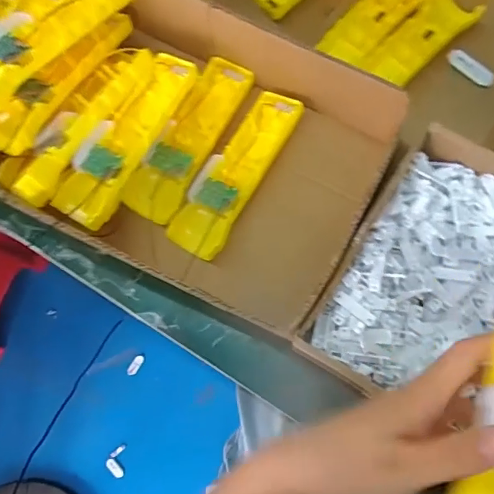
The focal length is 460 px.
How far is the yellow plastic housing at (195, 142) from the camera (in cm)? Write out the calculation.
Edges: (233, 64), (139, 216)
Physical size ≈ 16.2 cm
Size in the image = √((233 − 139)² + (216 − 64)²) = 179 px
Distance = focal length × physical size ÷ size in the image = 460 × 16.2 ÷ 179 = 41.6 cm
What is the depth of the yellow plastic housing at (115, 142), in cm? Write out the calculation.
Edges: (175, 57), (72, 221)
Physical size ≈ 16.8 cm
Size in the image = √((175 − 72)² + (221 − 57)²) = 194 px
Distance = focal length × physical size ÷ size in the image = 460 × 16.8 ÷ 194 = 39.8 cm
